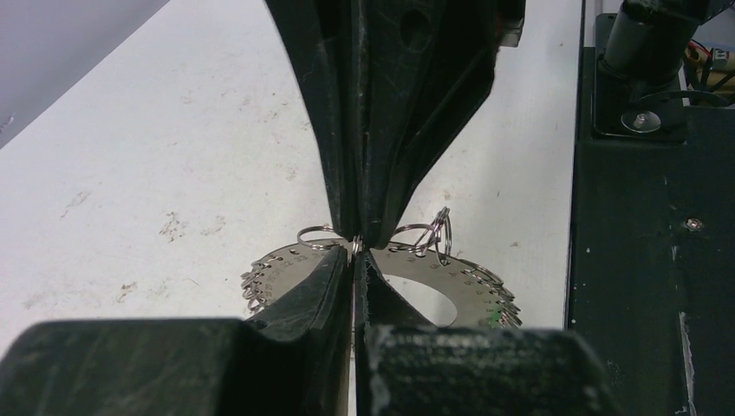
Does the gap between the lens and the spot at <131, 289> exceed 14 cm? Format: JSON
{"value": true}
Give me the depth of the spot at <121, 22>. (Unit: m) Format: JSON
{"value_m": 0.664}
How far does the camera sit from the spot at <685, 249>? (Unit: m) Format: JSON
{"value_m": 0.264}
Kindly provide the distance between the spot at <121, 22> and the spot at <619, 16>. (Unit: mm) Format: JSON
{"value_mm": 761}
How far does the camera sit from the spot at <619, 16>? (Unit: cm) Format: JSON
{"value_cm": 33.5}
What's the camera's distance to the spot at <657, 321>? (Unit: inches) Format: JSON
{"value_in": 9.5}
